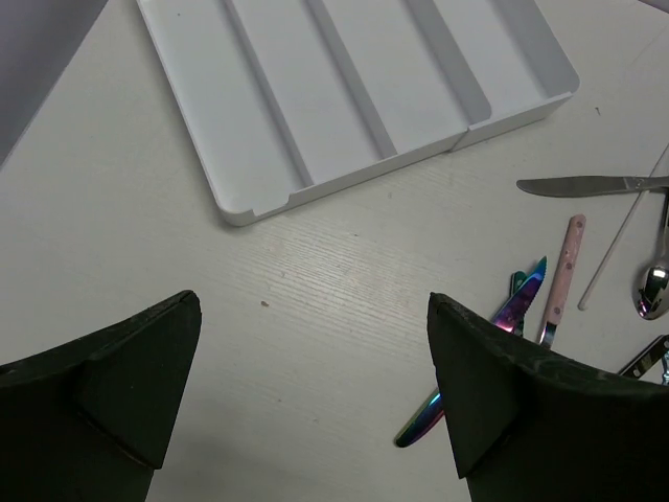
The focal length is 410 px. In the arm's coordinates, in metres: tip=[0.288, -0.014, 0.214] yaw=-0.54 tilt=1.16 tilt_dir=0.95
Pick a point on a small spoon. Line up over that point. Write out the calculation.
Small spoon: at (651, 295)
Spot straight below the gripper: (281, 337)
Gap right in the image ≈ 0.356 m
Gap up in the image ≈ 0.042 m
Image right, in the arm's axes = (cos(yaw), sin(yaw)) = (cos(-0.54), sin(-0.54)) = (0.858, -0.514)
Image up, in the arm's axes = (-sin(yaw), cos(yaw)) = (0.514, 0.858)
Move = gap right × image right + gap up × image up = 0.356 × (0.858, -0.514) + 0.042 × (0.514, 0.858) = (0.327, -0.147) m
New position = tip + move = (0.288, -0.014) + (0.327, -0.147) = (0.615, -0.161) m
Distance to move = √(0.327² + (-0.147)²) = 0.359 m
Lined up already (within 0.02 m)? 0.359 ≥ 0.02, so no
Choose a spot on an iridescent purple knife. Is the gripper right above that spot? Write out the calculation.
Iridescent purple knife: at (512, 313)
Spot straight below the gripper: (281, 337)
Gap right in the image ≈ 0.206 m
Gap up in the image ≈ 0.022 m
Image right, in the arm's axes = (cos(yaw), sin(yaw)) = (cos(-0.54), sin(-0.54)) = (0.858, -0.514)
Image up, in the arm's axes = (-sin(yaw), cos(yaw)) = (0.514, 0.858)
Move = gap right × image right + gap up × image up = 0.206 × (0.858, -0.514) + 0.022 × (0.514, 0.858) = (0.188, -0.087) m
New position = tip + move = (0.288, -0.014) + (0.188, -0.087) = (0.476, -0.101) m
Distance to move = √(0.188² + (-0.087)²) = 0.207 m
Lined up (within 0.02 m)? 0.207 ≥ 0.02, so no
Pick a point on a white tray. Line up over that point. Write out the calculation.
White tray: at (307, 98)
Spot straight below the gripper: (281, 337)
Gap right in the image ≈ 0.018 m
Gap up in the image ≈ 0.223 m
Image right, in the arm's axes = (cos(yaw), sin(yaw)) = (cos(-0.54), sin(-0.54)) = (0.858, -0.514)
Image up, in the arm's axes = (-sin(yaw), cos(yaw)) = (0.514, 0.858)
Move = gap right × image right + gap up × image up = 0.018 × (0.858, -0.514) + 0.223 × (0.514, 0.858) = (0.130, 0.182) m
New position = tip + move = (0.288, -0.014) + (0.130, 0.182) = (0.418, 0.168) m
Distance to move = √(0.130² + 0.182²) = 0.224 m
Lined up already (within 0.02 m)? 0.224 ≥ 0.02, so no
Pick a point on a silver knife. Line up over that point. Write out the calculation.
Silver knife: at (575, 185)
Spot straight below the gripper: (281, 337)
Gap right in the image ≈ 0.291 m
Gap up in the image ≈ 0.152 m
Image right, in the arm's axes = (cos(yaw), sin(yaw)) = (cos(-0.54), sin(-0.54)) = (0.858, -0.514)
Image up, in the arm's axes = (-sin(yaw), cos(yaw)) = (0.514, 0.858)
Move = gap right × image right + gap up × image up = 0.291 × (0.858, -0.514) + 0.152 × (0.514, 0.858) = (0.328, -0.019) m
New position = tip + move = (0.288, -0.014) + (0.328, -0.019) = (0.616, -0.033) m
Distance to move = √(0.328² + (-0.019)²) = 0.329 m
Lined up already (within 0.02 m)? 0.329 ≥ 0.02, so no
